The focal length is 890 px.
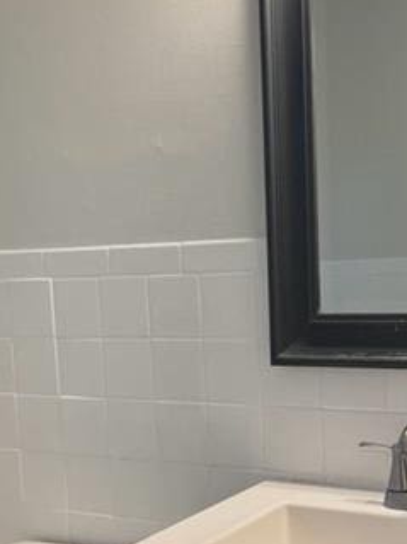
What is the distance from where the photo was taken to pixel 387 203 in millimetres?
1446

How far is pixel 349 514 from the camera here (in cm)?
136

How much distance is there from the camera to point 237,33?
1.58 metres

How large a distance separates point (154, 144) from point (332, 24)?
394 mm

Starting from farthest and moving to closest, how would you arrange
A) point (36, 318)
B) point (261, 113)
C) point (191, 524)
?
point (36, 318) > point (261, 113) > point (191, 524)

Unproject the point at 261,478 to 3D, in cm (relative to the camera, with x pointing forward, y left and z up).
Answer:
(158, -10, -37)

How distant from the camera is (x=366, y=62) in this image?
146 centimetres

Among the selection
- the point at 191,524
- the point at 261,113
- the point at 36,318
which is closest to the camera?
the point at 191,524

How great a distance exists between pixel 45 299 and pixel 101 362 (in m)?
0.18

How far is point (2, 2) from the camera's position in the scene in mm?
1860

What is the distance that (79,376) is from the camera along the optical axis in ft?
5.85

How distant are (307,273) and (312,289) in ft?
0.09

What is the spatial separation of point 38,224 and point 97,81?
0.31m

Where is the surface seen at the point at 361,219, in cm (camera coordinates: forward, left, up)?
(147, -26, 9)

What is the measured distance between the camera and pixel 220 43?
160cm

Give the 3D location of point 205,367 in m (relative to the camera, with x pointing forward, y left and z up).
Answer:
(1.63, 0.00, -0.18)

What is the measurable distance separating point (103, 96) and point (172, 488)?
75cm

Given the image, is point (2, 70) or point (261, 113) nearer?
point (261, 113)

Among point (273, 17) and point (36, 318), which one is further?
point (36, 318)

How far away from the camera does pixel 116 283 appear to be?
1.73m

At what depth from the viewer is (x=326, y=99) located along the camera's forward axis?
4.92ft

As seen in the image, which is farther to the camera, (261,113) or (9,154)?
(9,154)

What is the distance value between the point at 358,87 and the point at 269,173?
0.65ft
